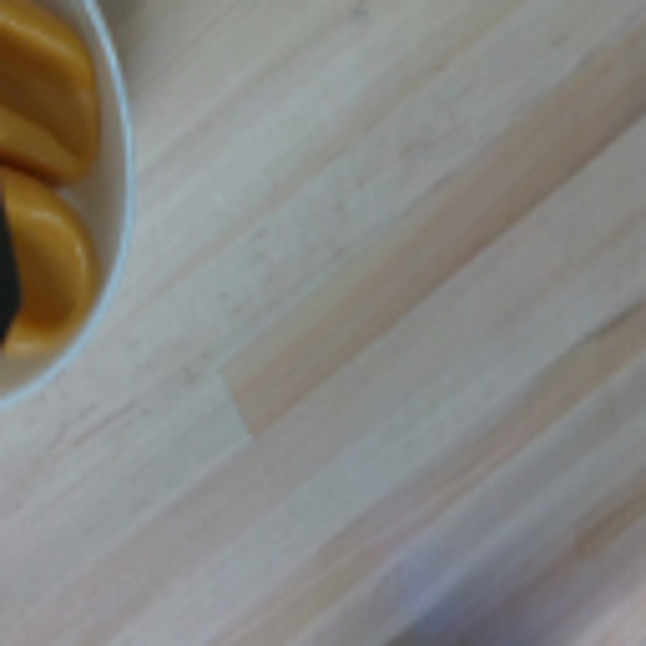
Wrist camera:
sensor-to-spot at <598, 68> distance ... 0.272 metres
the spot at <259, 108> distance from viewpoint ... 0.235 metres
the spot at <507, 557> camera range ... 0.377 metres
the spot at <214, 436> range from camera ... 0.281 metres
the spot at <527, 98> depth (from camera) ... 0.268 metres
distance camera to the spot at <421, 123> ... 0.258 metres
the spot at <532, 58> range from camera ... 0.261 metres
